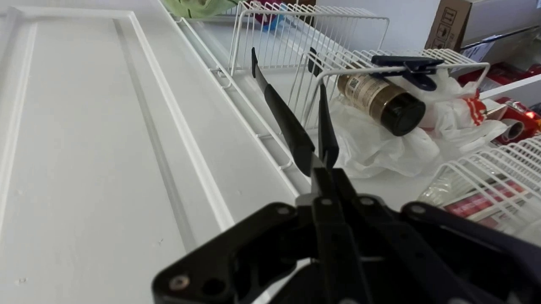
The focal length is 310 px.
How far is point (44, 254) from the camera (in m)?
0.242
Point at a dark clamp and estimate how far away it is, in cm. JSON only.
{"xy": [408, 65], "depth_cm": 33.1}
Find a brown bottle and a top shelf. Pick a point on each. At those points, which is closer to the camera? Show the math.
Brown bottle: pixel (372, 97), depth: about 34.1 cm
Top shelf: pixel (460, 166), depth: about 22.0 cm
Depths: 22.0 < 34.1
Closer to the camera: top shelf
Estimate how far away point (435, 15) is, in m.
1.073
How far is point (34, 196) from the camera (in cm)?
28.2
